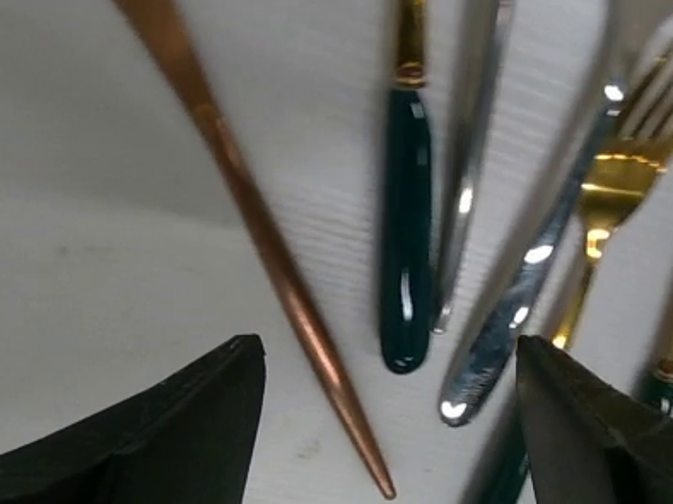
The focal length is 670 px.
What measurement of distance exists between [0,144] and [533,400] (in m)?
0.131

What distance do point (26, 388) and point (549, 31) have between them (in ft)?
0.554

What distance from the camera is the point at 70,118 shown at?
0.526 feet

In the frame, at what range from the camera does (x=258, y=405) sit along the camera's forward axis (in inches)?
5.74

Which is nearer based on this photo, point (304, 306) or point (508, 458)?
point (304, 306)

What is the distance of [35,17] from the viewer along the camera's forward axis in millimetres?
150

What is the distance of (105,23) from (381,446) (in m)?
0.146

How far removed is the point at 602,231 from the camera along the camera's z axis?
0.601 ft

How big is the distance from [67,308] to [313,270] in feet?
0.213

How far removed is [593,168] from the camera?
0.173m

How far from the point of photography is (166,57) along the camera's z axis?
0.155 metres

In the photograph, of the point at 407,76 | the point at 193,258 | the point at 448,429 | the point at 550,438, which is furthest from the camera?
the point at 448,429

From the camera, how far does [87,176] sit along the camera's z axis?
0.548 ft

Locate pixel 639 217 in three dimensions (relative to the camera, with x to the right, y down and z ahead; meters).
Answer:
(0.087, -0.010, 0.184)

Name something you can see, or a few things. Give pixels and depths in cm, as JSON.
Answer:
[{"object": "desk", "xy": [67, 199], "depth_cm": 16.9}]

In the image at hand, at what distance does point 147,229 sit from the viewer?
0.175m

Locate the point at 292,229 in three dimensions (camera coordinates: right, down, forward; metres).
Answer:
(-0.011, -0.006, 0.178)

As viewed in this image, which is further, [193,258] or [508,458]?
[508,458]
